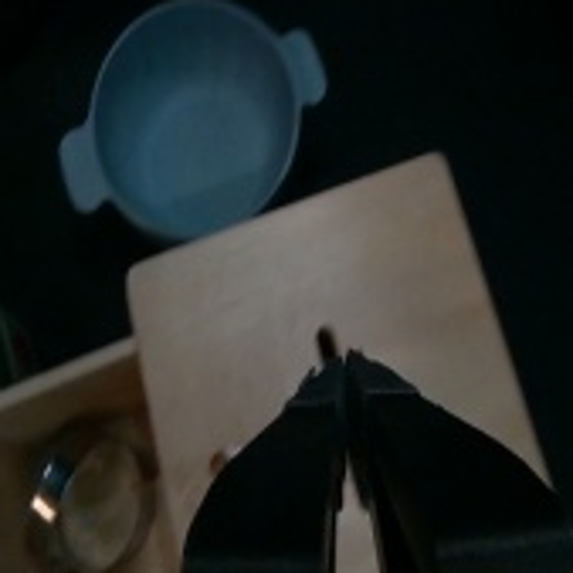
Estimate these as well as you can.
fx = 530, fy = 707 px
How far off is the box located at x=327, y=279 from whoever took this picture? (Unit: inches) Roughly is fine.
Roughly 9 inches.

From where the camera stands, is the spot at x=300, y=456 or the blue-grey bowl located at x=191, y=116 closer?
The spot at x=300, y=456, it seems.

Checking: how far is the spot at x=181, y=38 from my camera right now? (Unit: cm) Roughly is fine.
Roughly 35 centimetres from the viewpoint.

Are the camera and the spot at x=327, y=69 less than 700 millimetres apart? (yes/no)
Yes

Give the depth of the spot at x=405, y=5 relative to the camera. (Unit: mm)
About 419 millimetres.

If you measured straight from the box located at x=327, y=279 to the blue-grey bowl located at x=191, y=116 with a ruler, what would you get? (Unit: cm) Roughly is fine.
It comes to 17 centimetres.

